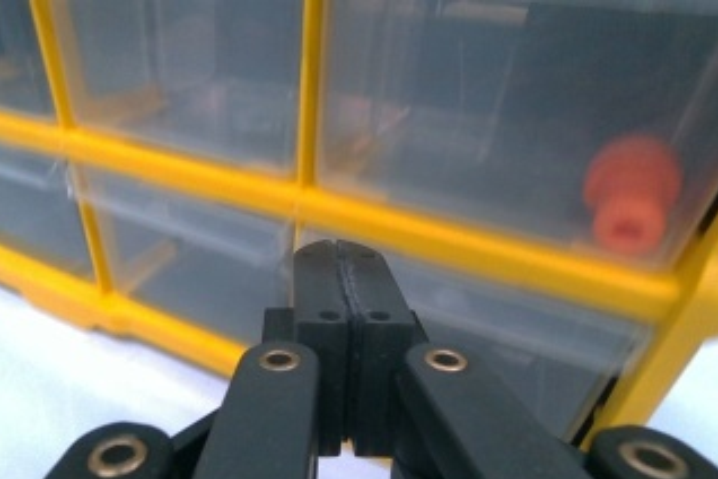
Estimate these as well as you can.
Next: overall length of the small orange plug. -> About 33 millimeters.
